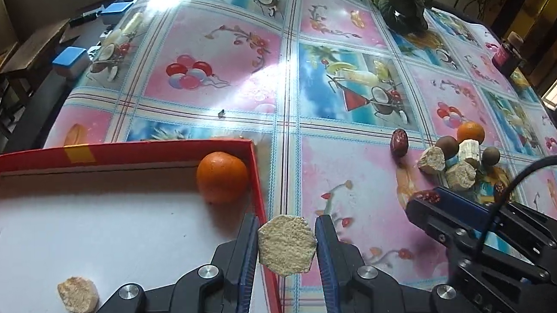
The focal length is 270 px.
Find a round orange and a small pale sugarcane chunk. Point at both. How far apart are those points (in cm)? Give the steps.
Round orange: pixel (223, 177), depth ≈ 16.2 cm
Small pale sugarcane chunk: pixel (77, 295), depth ≈ 10.8 cm
Gap across the image ≈ 11.3 cm
Depth gap = 16.2 - 10.8 = 5.4 cm
Total distance = sqrt(gap across the image^2 + depth gap^2) = sqrt(11.3^2 + 5.4^2) = 12.5 cm
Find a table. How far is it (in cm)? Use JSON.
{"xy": [332, 181], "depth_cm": 20.8}
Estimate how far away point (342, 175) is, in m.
0.212
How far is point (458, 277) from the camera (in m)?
0.100
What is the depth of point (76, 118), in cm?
18.6
